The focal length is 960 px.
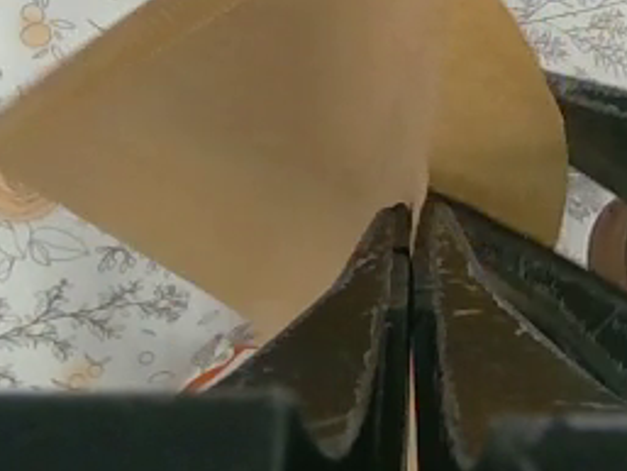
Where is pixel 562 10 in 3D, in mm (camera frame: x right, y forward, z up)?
(150, 554, 135)

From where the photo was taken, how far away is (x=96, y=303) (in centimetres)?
45.0

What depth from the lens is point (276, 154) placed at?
0.175 m

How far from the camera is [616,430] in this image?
34mm

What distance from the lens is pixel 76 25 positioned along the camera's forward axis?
0.449 m

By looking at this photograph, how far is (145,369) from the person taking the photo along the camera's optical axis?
45.7 cm

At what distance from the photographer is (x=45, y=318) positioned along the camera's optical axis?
1.448 feet

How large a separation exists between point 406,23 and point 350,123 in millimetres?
25

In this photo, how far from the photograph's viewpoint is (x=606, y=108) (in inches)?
6.09

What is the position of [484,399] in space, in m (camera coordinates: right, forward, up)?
(0.014, 0.080, -0.013)

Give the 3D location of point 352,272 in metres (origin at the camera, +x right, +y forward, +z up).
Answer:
(0.005, 0.117, -0.004)

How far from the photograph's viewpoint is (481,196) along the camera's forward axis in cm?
15.6

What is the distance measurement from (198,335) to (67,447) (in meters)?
0.436

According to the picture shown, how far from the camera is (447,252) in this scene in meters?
0.123
